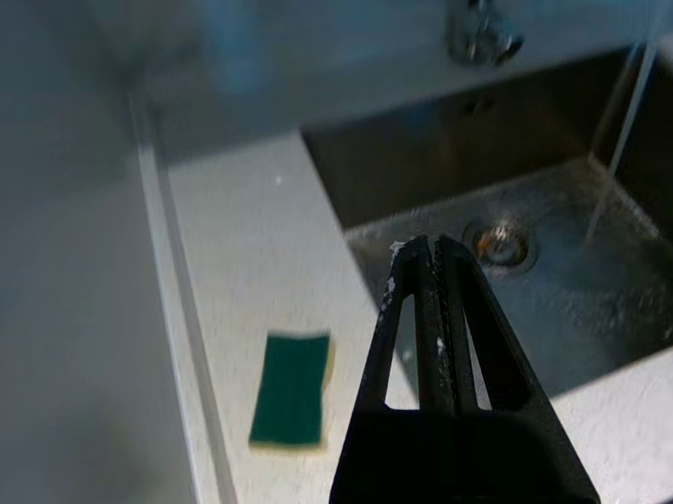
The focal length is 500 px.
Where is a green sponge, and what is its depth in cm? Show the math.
Location: (290, 388)
Opposite edges: (284, 448), (294, 335)
Apparent size = √((294 - 284)² + (448 - 335)²) = 113 px
Physical size ≈ 10.3 cm
Distance = focal length · physical size / apparent size = 500 · 10.3 / 113 = 45.6 cm
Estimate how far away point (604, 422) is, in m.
0.40
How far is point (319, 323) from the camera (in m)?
0.48
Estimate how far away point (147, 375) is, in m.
0.38
